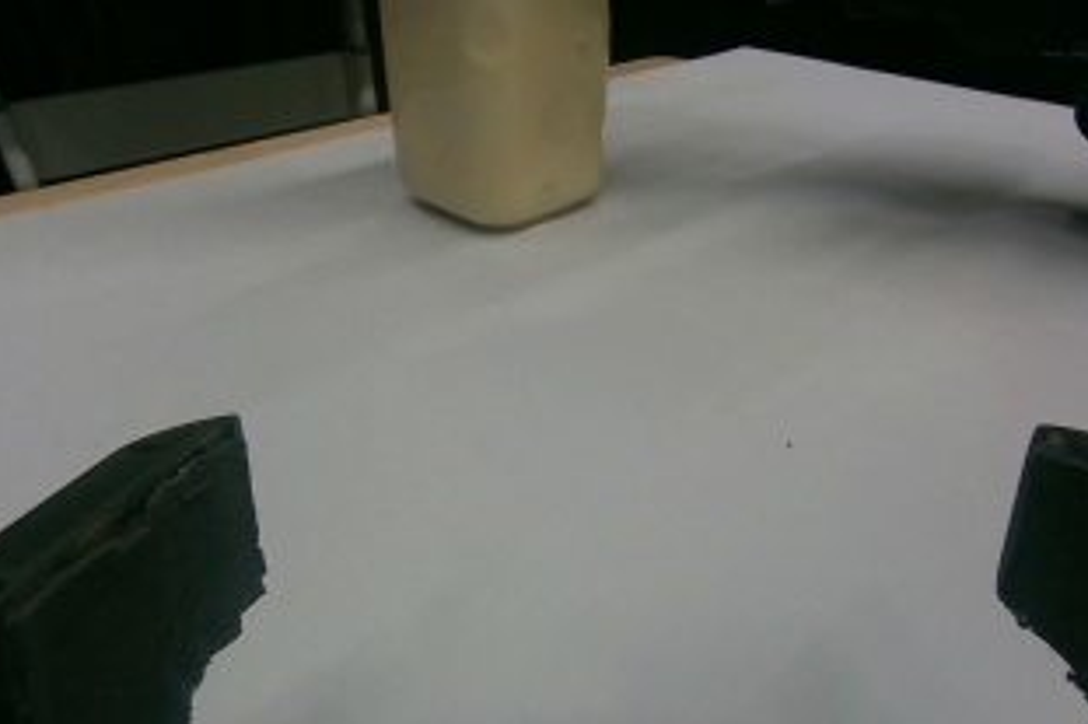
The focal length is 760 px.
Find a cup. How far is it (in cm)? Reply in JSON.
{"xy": [502, 106], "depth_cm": 32.4}
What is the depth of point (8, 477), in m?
0.220
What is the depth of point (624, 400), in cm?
25.3
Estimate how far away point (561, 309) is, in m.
0.303
